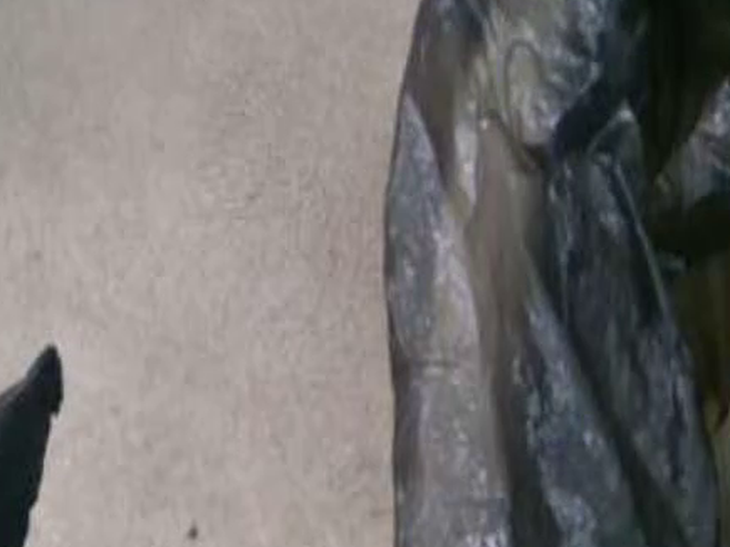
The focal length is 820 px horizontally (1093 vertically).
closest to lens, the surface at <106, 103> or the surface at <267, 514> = the surface at <267, 514>
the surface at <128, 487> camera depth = 0.389 m
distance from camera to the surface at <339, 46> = 0.471 m
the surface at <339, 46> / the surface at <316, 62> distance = 0.015 m
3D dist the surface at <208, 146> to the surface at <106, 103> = 0.070 m
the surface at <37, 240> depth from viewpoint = 0.447 m
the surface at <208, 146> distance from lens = 0.456 m
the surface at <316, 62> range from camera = 0.469 m
